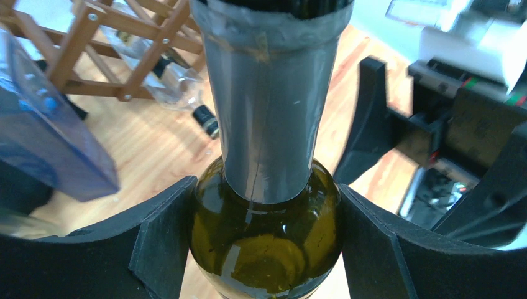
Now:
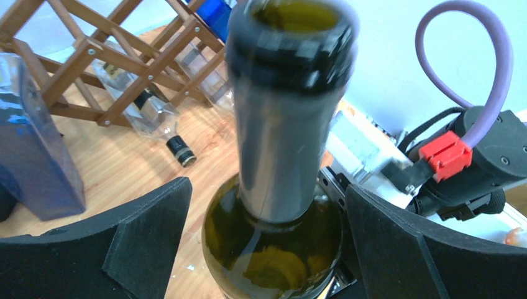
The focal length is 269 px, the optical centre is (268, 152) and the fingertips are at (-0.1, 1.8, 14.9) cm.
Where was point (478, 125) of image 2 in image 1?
out of view
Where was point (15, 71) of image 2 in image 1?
[5, 50]
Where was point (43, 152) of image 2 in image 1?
[58, 138]
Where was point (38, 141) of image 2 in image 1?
[49, 127]
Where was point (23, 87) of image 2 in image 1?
[17, 69]
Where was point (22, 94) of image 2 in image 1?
[16, 78]
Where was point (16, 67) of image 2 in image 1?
[5, 45]
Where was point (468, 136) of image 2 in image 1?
out of view
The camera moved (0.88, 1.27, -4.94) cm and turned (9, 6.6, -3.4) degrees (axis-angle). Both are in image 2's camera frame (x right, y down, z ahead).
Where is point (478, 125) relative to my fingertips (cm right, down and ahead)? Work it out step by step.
Same point in image 1: out of view, so can't triangulate
Depth ≈ 15.6 cm
Right of the camera ≈ 12.4 cm
Down from the camera ≈ -1.6 cm
Offset = (right, down, depth) - fingertips = (12.4, -1.6, 15.6) - (-0.1, 1.8, 14.9) = (12.5, -3.4, 0.7) cm
Would the fingertips close on that exact spot? no
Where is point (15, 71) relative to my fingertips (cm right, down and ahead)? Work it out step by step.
Same point in image 1: (5, 50)
Lens distortion: small
With the camera's turn undone = (5, 50) rotated by (-9, -6.6, 3.4) degrees = (-40, 69)
Disparity in x = -40 - 15 = -55 px
Pixels from centre = -40 - 268 = -308 px
Depth = (focal length × move right - pixels from centre × move ahead) / disparity = (269 × 0.88 - (-308) × (-4.94)) / (-55) = (236.72 - 1521.52) / (-55) = -1284.8 / (-55) = 23.4 cm
Right of the camera ≈ -22.2 cm
Down from the camera ≈ -7.1 cm
Offset = (right, down, depth) - fingertips = (-22.2, -7.1, 23.4) - (-0.1, 1.8, 14.9) = (-22.1, -8.9, 8.5) cm
Would the fingertips close on that exact spot? no
